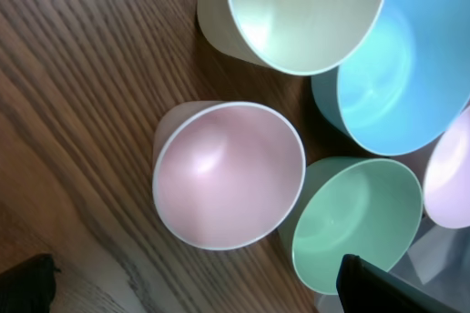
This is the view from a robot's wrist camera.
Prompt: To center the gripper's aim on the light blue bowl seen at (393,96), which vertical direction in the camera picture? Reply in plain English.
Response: Nudge it up.

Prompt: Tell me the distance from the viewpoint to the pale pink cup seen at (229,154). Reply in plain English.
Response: Its depth is about 8.6 inches.

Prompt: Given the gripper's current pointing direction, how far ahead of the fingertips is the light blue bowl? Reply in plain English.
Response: 7.0 inches from the fingertips.

